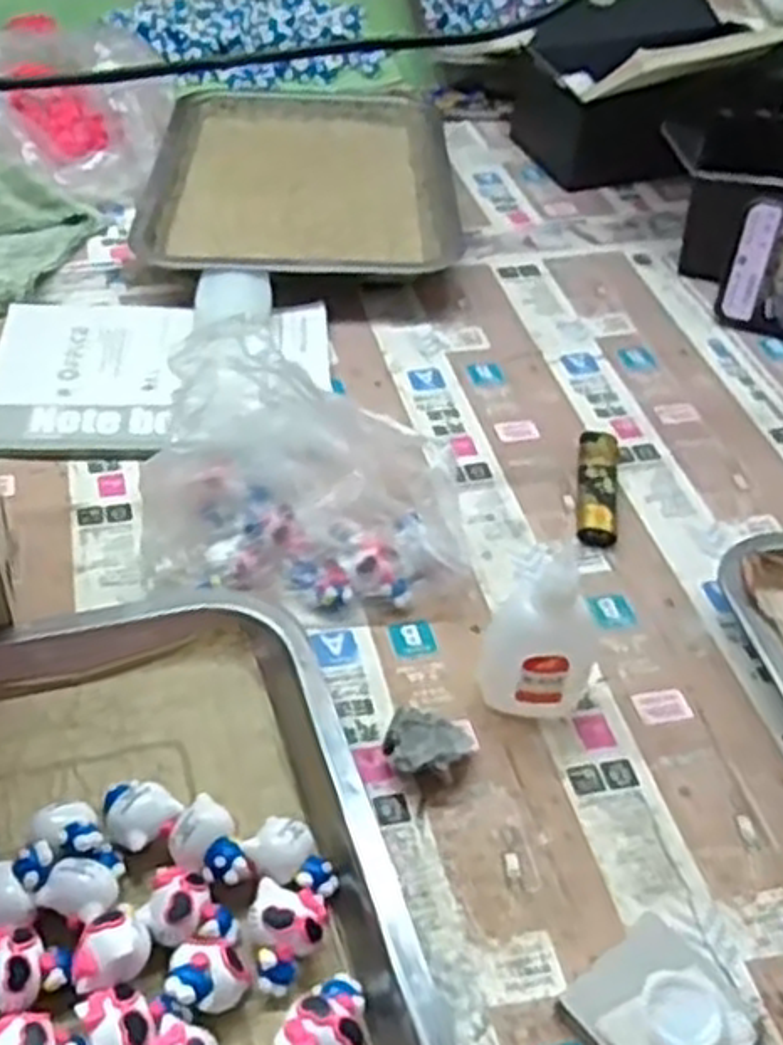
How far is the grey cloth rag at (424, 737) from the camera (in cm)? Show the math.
Opposite edges: (381, 741), (477, 742)
True size ~ 3.9 cm
Apparent size = sqrt((477 - 381)**2 + (742 - 741)**2) = 96 px
Focal length ~ 1060 px
Depth = focal length * true size / apparent size = 1060 * 3.9 / 96 = 43.1 cm
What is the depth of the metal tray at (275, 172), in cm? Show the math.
Opposite edges: (137, 203), (458, 207)
True size ~ 23.9 cm
Apparent size = sqrt((458 - 137)**2 + (207 - 203)**2) = 321 px
Depth = focal length * true size / apparent size = 1060 * 23.9 / 321 = 78.9 cm
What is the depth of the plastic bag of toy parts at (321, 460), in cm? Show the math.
Opposite edges: (141, 491), (456, 491)
True size ~ 14.8 cm
Apparent size = 456 - 141 = 315 px
Depth = focal length * true size / apparent size = 1060 * 14.8 / 315 = 49.8 cm
